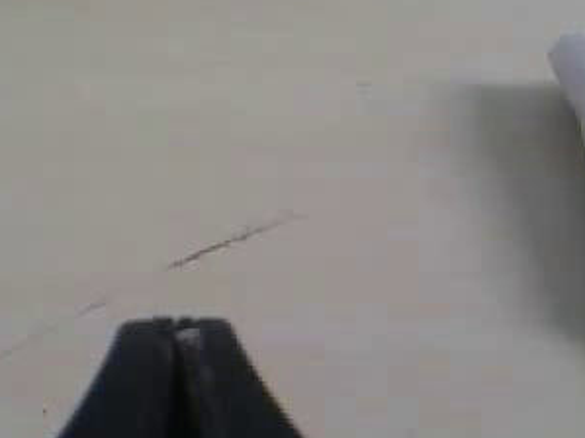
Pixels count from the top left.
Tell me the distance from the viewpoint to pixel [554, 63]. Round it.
0.48 metres
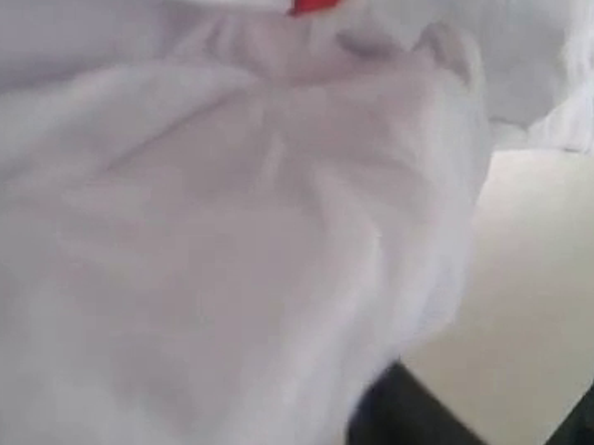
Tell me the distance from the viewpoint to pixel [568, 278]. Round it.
0.66 metres
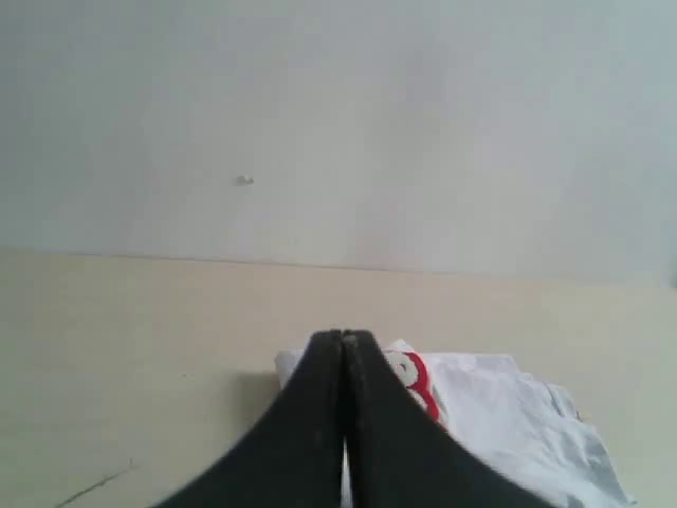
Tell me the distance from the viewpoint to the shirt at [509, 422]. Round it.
0.53 metres
